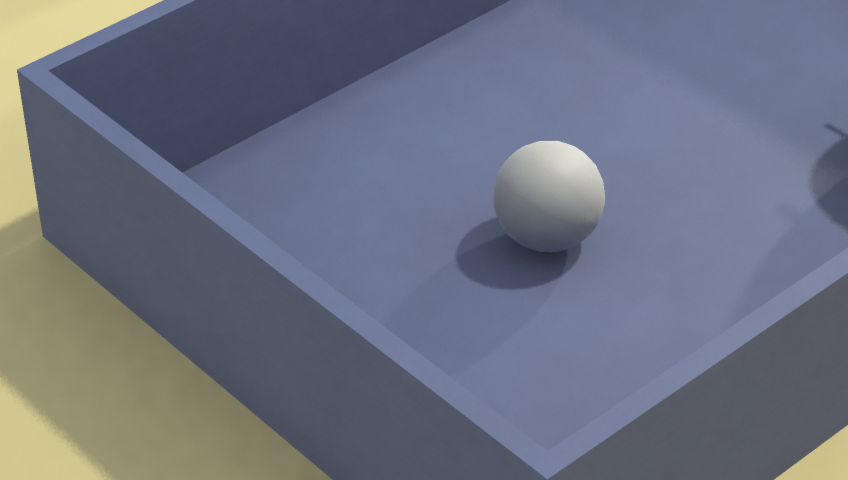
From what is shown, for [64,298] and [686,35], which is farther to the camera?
[686,35]

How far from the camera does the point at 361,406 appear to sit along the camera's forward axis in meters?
0.664

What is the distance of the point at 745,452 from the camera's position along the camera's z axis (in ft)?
2.221

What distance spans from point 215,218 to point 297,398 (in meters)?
0.063

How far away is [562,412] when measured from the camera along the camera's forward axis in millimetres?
721

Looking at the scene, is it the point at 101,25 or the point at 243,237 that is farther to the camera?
the point at 101,25

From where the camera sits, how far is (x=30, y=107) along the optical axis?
2.471 ft

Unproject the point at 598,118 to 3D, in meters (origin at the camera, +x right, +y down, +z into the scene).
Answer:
(0.068, -0.047, 0.844)

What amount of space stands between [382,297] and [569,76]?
150 mm

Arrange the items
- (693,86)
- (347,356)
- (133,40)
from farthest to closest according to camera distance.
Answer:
(693,86), (133,40), (347,356)

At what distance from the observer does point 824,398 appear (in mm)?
697

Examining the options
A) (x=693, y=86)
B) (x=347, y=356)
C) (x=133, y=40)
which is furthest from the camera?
(x=693, y=86)

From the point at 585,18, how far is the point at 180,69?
189 mm

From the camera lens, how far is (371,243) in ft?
2.583

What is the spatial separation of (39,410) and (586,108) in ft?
0.824

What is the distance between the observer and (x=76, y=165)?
0.745m

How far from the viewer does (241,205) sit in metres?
0.804

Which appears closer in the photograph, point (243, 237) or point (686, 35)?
point (243, 237)

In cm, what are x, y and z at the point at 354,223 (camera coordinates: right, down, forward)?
(-2.5, -0.6, 79.6)

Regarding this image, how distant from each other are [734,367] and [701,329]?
0.108m

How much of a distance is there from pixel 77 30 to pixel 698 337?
304 mm

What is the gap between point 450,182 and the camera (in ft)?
2.671

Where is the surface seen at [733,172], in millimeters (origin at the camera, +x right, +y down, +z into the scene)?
(116, -25, 817)
